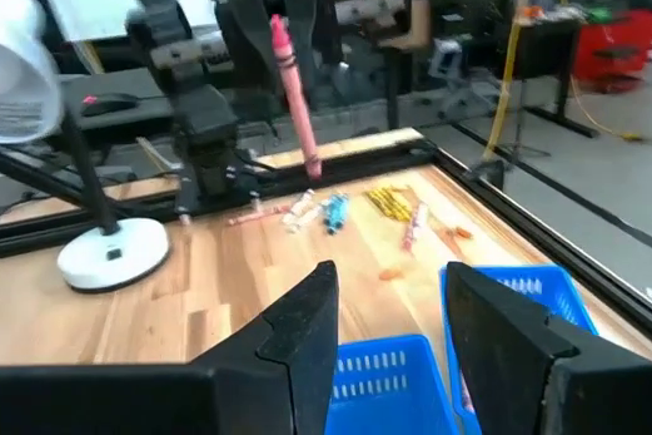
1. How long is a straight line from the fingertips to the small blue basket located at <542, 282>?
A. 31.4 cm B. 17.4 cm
A
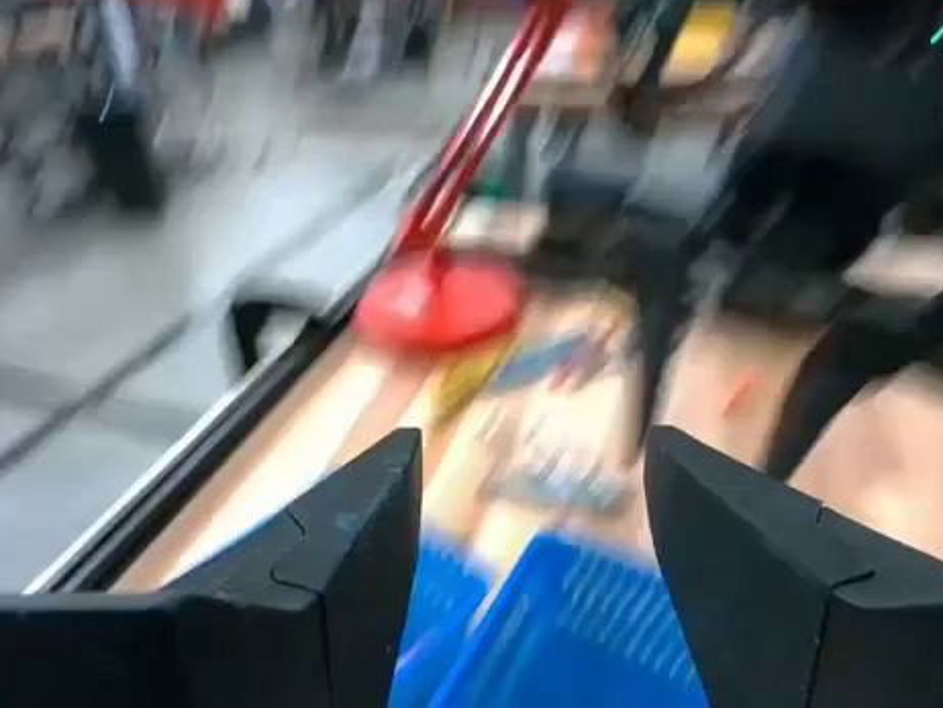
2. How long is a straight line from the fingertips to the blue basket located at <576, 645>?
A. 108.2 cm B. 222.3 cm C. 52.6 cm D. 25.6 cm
D
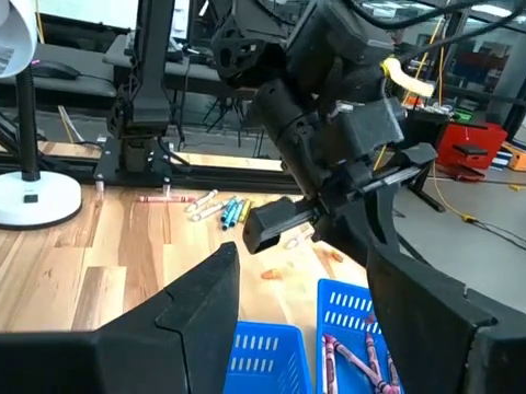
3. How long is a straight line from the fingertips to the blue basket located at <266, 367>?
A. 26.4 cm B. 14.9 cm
A
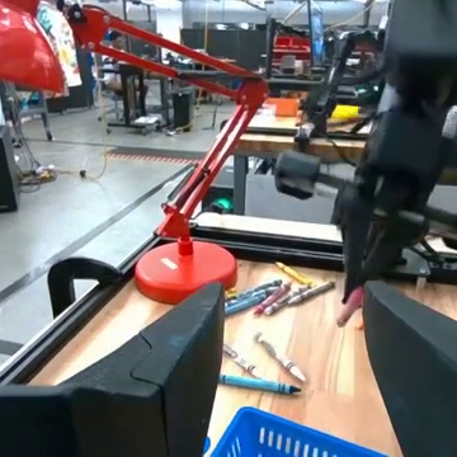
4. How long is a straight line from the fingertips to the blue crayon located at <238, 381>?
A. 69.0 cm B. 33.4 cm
B
